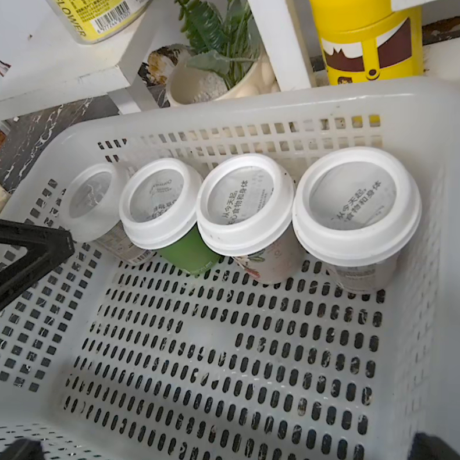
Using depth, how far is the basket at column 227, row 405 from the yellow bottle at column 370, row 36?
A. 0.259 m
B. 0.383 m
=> A
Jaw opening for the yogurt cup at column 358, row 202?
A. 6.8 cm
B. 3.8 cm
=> A
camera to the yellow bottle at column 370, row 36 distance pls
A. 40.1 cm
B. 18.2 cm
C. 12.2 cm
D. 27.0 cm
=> D
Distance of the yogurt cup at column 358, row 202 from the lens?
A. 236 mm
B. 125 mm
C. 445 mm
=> A
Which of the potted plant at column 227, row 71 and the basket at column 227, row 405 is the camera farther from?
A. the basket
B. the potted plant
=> B
